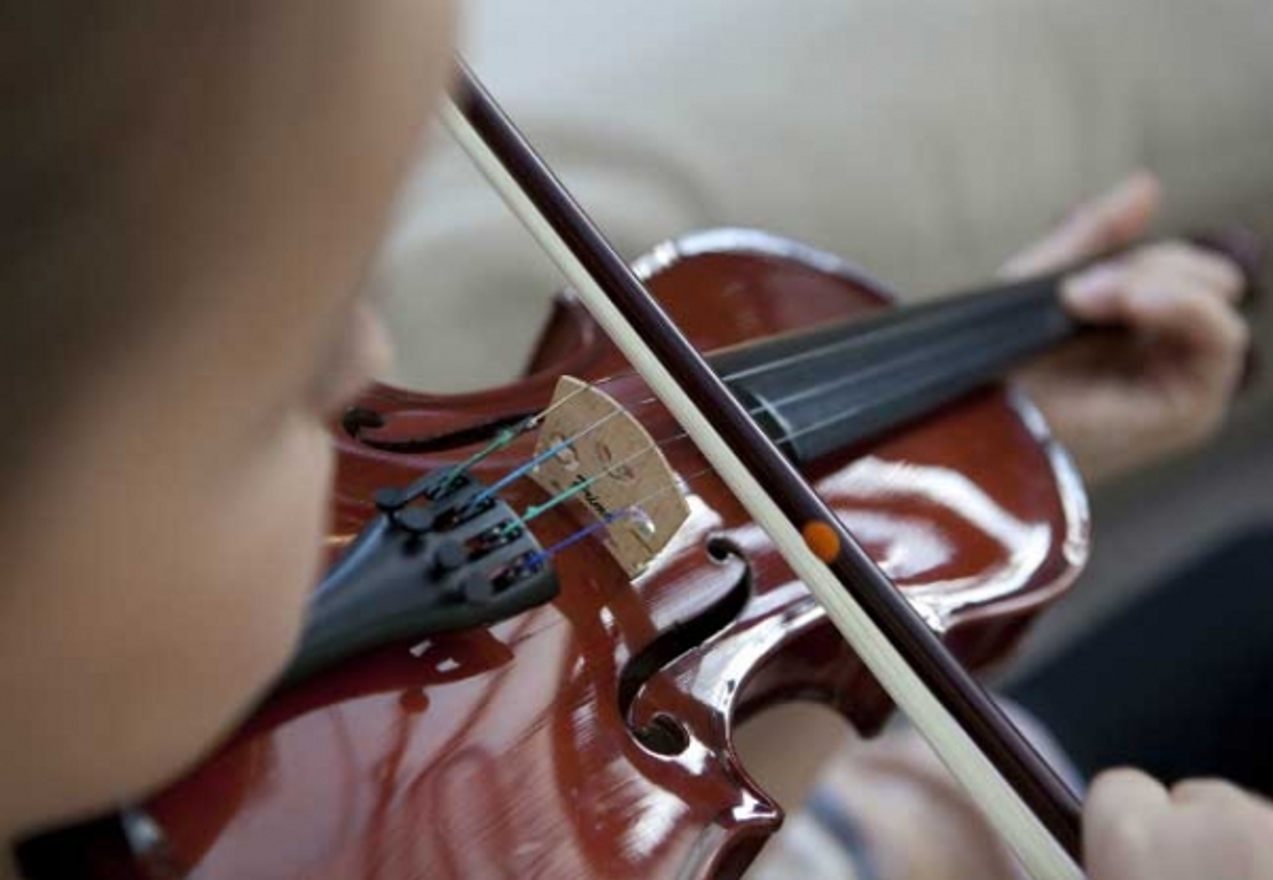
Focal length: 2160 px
Q: Give me the range from the camera to the violin bridge near (609, 471). (in centimeters) A rough figure will do.
A: approximately 40 centimeters
Q: distance from camera to the violin f-hole near (682, 645) in centimeters? A rough figure will do.
A: approximately 41 centimeters
Q: Can you tell how far point (520, 601) is from the camera in centimeters? A rough figure will do.
A: approximately 38 centimeters
Q: In this picture, how far from the camera is point (51, 141) in centimeters? A rough figure will do.
A: approximately 27 centimeters
Q: please estimate depth for point (713, 151)
(in centimeters) A rough figure will do.
A: approximately 61 centimeters
